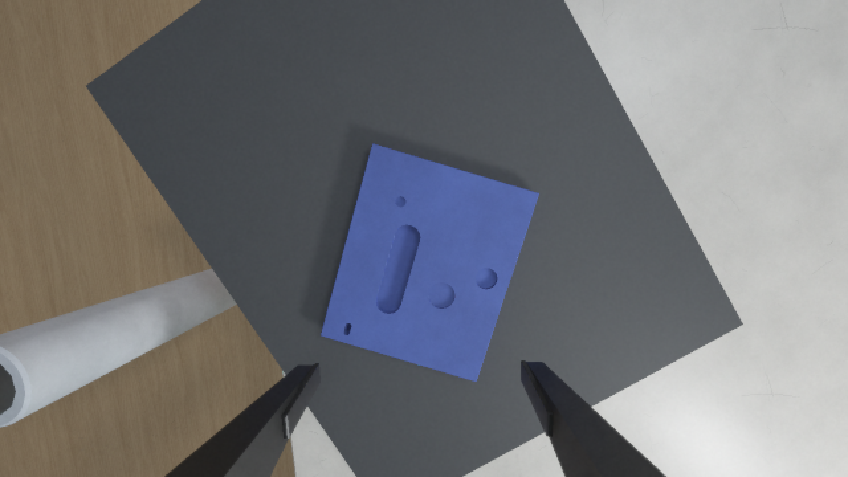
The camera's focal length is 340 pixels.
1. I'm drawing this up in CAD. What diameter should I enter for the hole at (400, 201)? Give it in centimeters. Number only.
1
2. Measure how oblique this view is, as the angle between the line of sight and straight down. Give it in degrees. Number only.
7
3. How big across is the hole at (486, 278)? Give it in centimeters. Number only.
2
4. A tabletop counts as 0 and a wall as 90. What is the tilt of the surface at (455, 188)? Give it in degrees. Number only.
0
